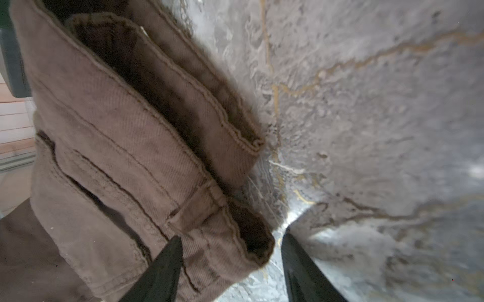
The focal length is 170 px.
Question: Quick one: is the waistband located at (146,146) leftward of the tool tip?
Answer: Yes.

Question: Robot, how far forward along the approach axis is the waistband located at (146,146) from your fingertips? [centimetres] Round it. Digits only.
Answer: 2

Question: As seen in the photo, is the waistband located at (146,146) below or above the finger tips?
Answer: Above.

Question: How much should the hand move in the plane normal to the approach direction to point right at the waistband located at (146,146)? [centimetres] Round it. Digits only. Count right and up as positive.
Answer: (-4, 5)

